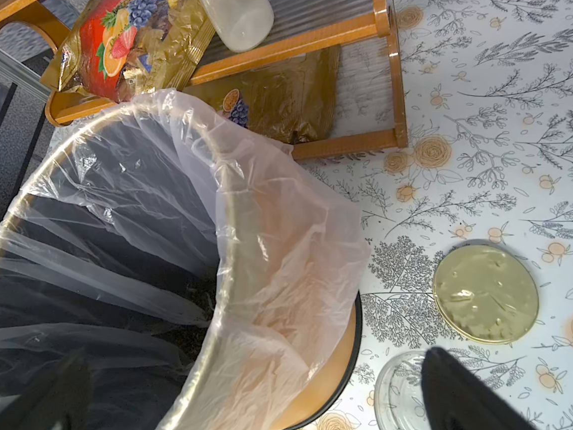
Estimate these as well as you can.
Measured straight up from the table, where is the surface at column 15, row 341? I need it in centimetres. 23.8
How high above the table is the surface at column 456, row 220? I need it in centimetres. 0.0
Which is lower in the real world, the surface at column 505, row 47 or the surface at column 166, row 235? surface at column 505, row 47
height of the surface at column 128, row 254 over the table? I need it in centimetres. 15.0
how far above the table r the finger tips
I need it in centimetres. 30.7
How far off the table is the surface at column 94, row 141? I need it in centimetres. 25.3
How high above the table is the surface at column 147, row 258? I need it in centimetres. 12.8
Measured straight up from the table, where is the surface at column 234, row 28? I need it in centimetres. 18.1
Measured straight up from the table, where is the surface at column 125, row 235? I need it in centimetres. 16.8
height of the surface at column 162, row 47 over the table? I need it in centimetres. 19.5
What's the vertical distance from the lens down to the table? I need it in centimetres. 40.4
